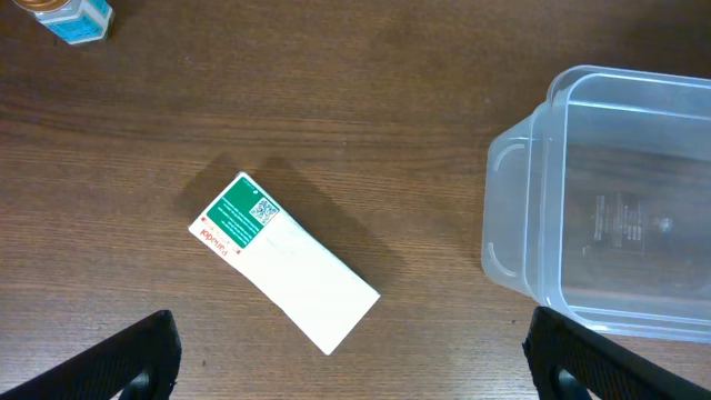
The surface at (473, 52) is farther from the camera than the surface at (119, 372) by 8.4 inches.
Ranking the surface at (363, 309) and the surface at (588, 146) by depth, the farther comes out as the surface at (588, 146).
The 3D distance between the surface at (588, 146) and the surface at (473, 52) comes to 4.6 inches.
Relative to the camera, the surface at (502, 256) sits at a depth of 10.1 inches.
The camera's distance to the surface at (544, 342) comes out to 3.5 inches.
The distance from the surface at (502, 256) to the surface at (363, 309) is 4.3 inches.
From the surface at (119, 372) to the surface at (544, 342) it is 3.7 inches.
